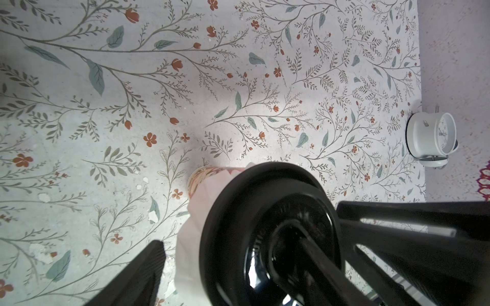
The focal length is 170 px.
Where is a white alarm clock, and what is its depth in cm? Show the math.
Location: (432, 138)
Edge pixels: (431, 166), (432, 113)
Span in the image = sqrt((432 - 431)^2 + (166 - 113)^2) = 53 px
Actual span ≈ 11.6 cm
Distance = focal length * actual span / span in the image = 170 * 11.6 / 53 = 37.2 cm
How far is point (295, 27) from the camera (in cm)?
28.9
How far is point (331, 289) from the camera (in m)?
0.066
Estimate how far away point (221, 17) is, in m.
0.246
